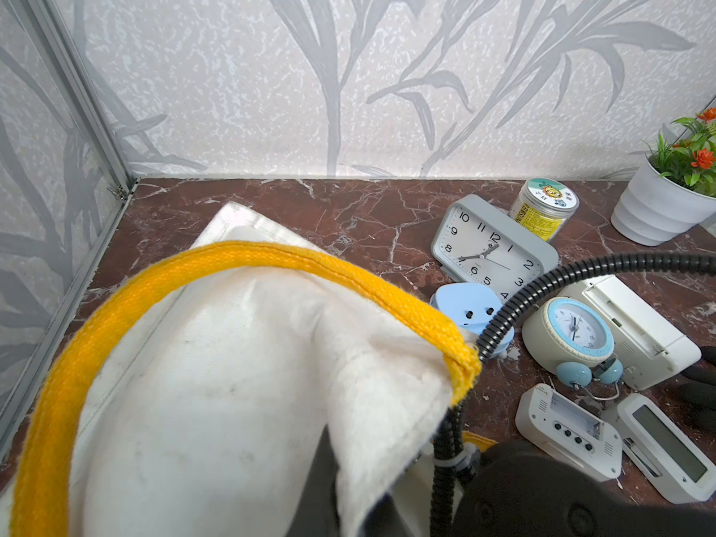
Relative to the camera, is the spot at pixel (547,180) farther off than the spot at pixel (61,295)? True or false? true
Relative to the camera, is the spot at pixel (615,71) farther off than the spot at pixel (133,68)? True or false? true
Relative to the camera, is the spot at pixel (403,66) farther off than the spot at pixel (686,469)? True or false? true
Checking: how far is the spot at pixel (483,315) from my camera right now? 0.387 metres
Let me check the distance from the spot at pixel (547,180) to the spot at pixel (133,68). 0.677 metres
